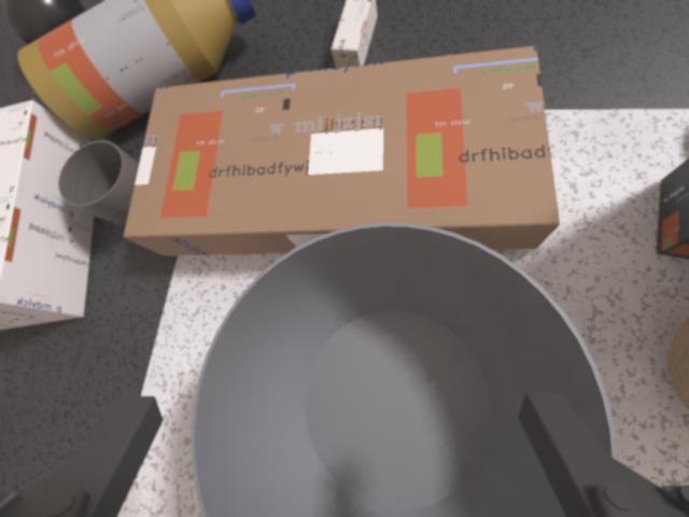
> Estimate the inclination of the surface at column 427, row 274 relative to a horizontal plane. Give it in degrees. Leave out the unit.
66
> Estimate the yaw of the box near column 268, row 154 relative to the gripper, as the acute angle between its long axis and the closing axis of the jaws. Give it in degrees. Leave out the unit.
3
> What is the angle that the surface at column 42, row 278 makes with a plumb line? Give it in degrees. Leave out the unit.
0
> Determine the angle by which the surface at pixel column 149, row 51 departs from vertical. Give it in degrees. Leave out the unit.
31
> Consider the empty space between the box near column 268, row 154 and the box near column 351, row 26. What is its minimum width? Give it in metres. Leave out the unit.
0.029
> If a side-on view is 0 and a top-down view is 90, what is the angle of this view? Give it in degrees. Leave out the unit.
70
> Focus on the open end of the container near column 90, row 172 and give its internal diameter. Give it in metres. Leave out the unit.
0.042
